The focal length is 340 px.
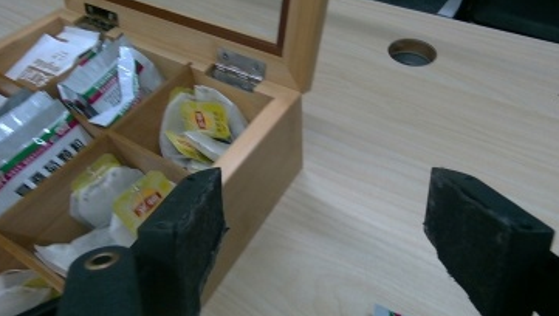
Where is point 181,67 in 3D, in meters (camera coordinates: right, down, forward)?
(-0.065, -0.061, 0.232)

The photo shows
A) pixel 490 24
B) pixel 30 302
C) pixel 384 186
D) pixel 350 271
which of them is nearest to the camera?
pixel 30 302

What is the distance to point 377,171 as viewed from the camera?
10.03 inches

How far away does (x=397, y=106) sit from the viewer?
0.298 metres

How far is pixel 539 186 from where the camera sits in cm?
23.5

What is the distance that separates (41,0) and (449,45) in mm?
518

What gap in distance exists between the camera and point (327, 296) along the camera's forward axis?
0.199m

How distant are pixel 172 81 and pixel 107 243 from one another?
10.5 centimetres

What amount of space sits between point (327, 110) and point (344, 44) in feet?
0.351

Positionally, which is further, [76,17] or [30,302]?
[76,17]

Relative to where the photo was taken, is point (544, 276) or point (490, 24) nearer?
point (544, 276)

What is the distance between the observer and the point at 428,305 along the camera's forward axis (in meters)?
0.191

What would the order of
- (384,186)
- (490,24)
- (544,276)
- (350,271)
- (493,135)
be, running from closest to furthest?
(544,276) → (350,271) → (384,186) → (493,135) → (490,24)

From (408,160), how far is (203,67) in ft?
0.544

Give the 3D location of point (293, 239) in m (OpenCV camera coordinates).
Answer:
(0.010, 0.055, 0.224)

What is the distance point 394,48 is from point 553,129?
16.8 cm

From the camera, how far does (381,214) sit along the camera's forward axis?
231 mm

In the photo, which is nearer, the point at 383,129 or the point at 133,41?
the point at 133,41

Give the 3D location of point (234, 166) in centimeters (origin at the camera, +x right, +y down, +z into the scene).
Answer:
(-2.2, 0.4, 17.2)

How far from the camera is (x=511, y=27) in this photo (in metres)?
0.759

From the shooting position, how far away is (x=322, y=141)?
10.91 inches

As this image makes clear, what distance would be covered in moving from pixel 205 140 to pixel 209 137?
0.092 ft

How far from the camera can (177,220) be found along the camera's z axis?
67mm
